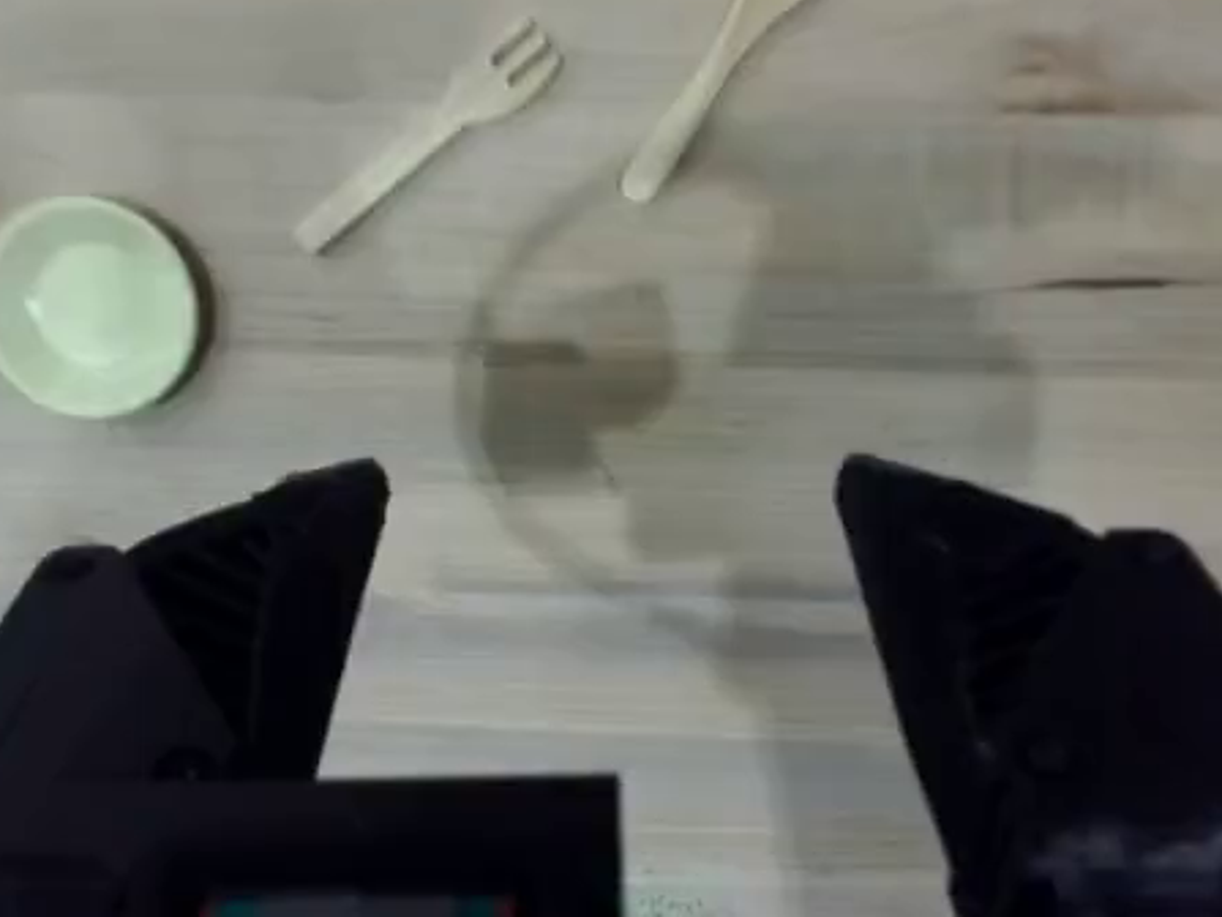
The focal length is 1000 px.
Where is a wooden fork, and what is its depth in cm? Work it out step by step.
Position in the image: (503, 80)
Edges: (300, 239), (549, 43)
Apparent size = √((549 − 300)² + (239 − 43)²) = 317 px
Physical size ≈ 11.1 cm
Distance = focal length × physical size / apparent size = 1000 × 11.1 / 317 = 35.0 cm
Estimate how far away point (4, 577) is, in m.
0.39
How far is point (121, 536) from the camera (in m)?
0.38
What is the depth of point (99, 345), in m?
0.36
